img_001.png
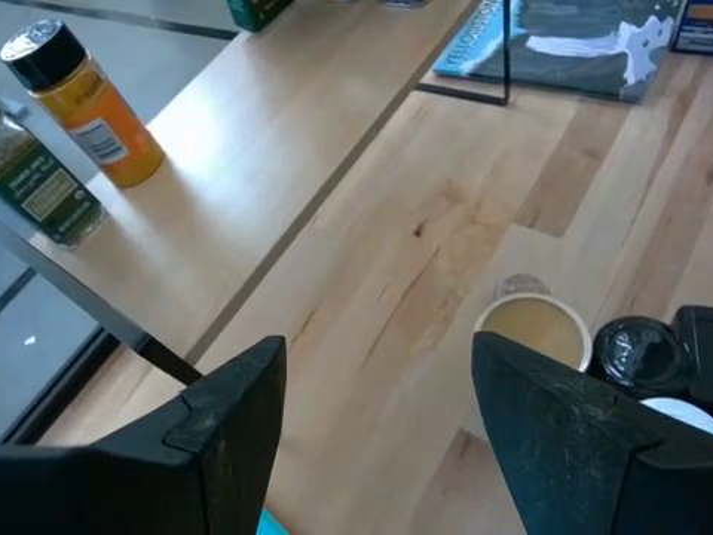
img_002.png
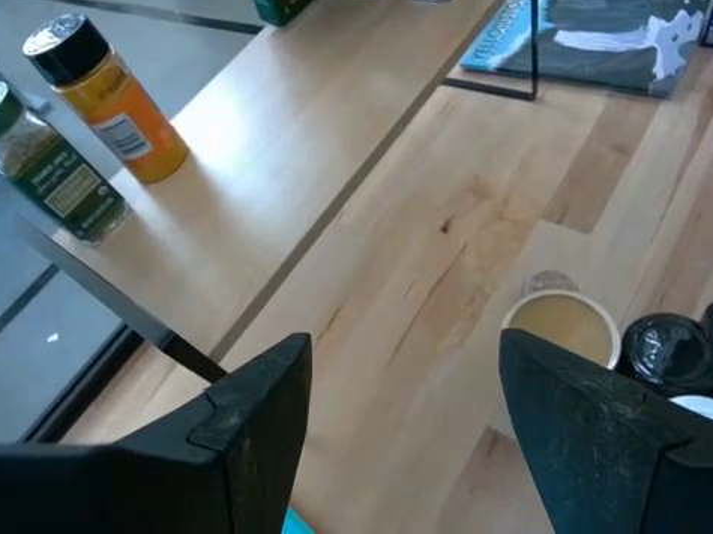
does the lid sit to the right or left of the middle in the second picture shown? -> left
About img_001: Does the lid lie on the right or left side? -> left
